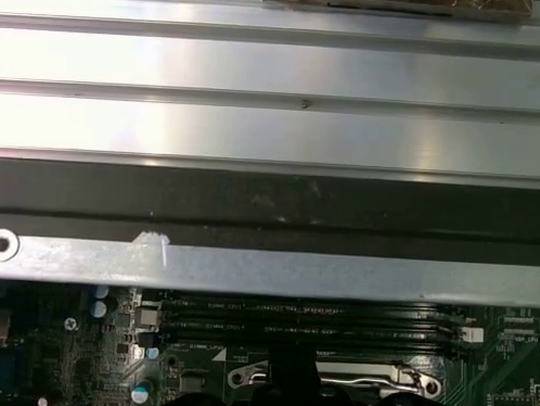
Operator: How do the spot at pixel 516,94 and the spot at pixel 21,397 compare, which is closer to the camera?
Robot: The spot at pixel 21,397
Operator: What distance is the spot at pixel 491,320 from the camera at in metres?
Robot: ~0.214 metres
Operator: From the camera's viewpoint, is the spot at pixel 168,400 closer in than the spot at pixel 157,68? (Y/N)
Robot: Y
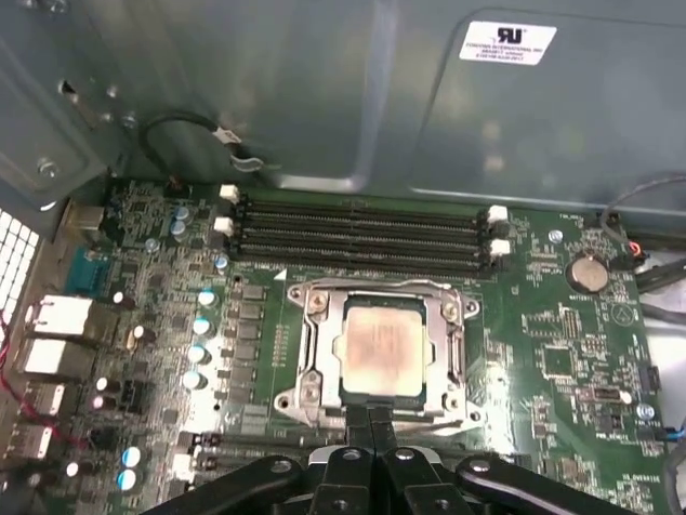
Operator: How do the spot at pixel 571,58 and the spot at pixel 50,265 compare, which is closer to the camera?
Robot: The spot at pixel 571,58
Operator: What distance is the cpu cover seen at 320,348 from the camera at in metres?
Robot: ~0.213 metres
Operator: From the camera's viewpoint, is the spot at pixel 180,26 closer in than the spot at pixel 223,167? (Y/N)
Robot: Y
